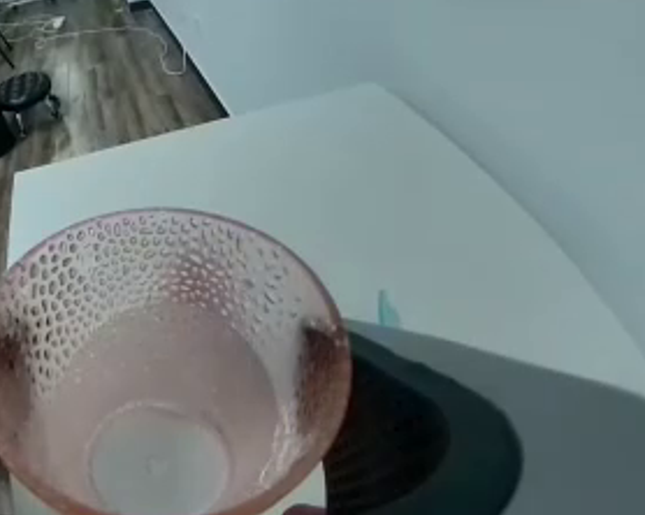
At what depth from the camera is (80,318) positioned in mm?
74

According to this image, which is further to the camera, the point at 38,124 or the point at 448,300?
the point at 38,124

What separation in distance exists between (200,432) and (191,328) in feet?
0.086

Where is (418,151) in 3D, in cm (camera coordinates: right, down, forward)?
(14.2, -14.2, 51.8)

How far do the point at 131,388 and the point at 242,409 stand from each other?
1.11 inches

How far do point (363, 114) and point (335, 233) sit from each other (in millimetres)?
241

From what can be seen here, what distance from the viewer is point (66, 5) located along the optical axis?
2364 millimetres

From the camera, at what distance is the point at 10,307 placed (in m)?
0.056

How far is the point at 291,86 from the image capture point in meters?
0.989

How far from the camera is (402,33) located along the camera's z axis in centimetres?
59.2

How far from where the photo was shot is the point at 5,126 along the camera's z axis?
1.194m

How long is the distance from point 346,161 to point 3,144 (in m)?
1.813

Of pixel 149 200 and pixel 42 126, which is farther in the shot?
pixel 42 126

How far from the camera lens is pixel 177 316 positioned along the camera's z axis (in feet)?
0.298

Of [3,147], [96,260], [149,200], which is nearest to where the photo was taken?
[96,260]

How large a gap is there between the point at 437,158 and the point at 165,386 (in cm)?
50.6

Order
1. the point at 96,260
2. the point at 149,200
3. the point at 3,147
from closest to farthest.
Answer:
the point at 96,260 < the point at 149,200 < the point at 3,147

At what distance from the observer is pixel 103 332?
3.15 inches

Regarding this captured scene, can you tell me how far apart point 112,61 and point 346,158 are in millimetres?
2338

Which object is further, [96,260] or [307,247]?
[307,247]

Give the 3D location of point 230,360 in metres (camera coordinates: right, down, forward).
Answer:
(-0.021, 0.027, 0.090)

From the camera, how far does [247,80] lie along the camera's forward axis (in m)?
1.248

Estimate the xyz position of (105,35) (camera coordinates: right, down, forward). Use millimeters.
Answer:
(-1642, -1770, 2064)
